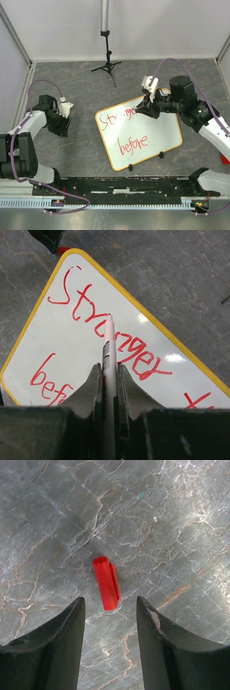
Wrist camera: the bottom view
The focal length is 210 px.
Question: How far off is the cap at pixel x=107, y=582 from whoever took this picture in millimeters?
Answer: 150 millimetres

Question: how far left or right do the fingers have to go to be in line with the cap at pixel x=107, y=582
Report lengths in millimeters.
Answer: 2 millimetres left

